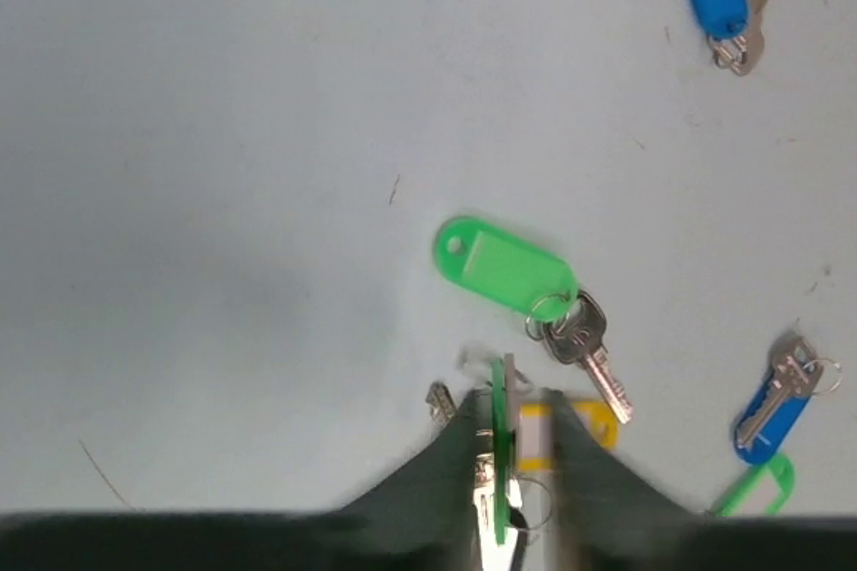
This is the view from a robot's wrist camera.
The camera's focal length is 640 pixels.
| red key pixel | Red key not found |
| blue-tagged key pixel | [772, 406] |
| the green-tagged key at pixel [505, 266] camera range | 20.8 centimeters |
